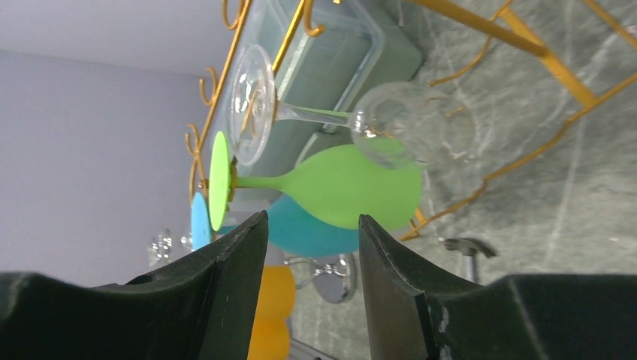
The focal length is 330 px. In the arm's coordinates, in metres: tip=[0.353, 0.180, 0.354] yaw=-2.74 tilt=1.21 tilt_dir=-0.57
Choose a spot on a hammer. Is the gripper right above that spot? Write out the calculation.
Hammer: pixel (469, 245)
Where the gripper would land: (594, 198)
Gap right in the image ≈ -0.135 m
Gap up in the image ≈ -0.069 m
Image right, in the arm's axes = (cos(yaw), sin(yaw)) = (cos(-2.74), sin(-2.74)) = (-0.920, -0.391)
Image up, in the arm's axes = (-sin(yaw), cos(yaw)) = (0.391, -0.920)
Move = gap right × image right + gap up × image up = -0.135 × (-0.920, -0.391) + (-0.069) × (0.391, -0.920) = (0.097, 0.116) m
Goal = tip + move = (0.353, 0.180) + (0.097, 0.116) = (0.450, 0.296) m
Length of the move = √(0.097² + 0.116²) = 0.151 m
Lined up (within 0.02 m)? 0.151 ≥ 0.02, so no
